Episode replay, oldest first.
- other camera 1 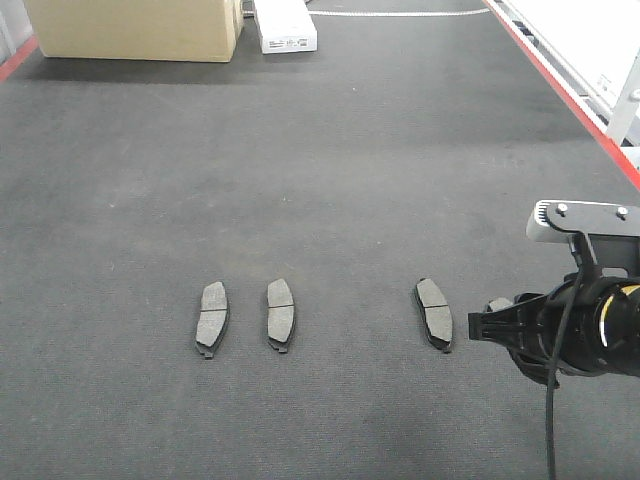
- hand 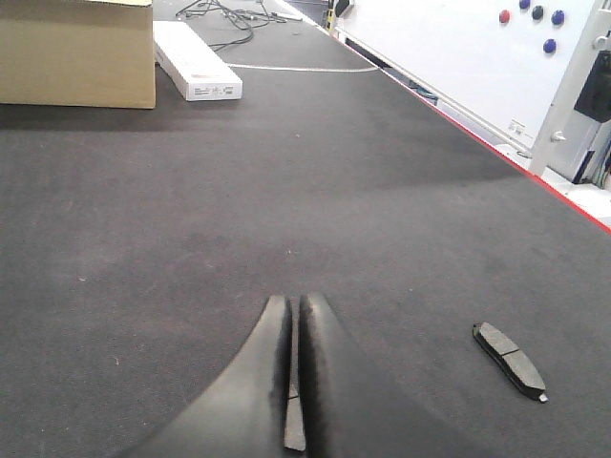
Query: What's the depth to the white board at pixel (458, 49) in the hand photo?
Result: 1.28 meters
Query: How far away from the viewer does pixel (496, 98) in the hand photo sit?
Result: 1.16 meters
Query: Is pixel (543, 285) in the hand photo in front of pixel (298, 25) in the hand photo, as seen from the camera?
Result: yep
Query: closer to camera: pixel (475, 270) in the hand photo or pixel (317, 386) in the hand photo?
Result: pixel (317, 386) in the hand photo
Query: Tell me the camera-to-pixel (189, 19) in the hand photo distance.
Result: 1.85 meters
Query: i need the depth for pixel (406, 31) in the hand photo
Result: 1.51 meters
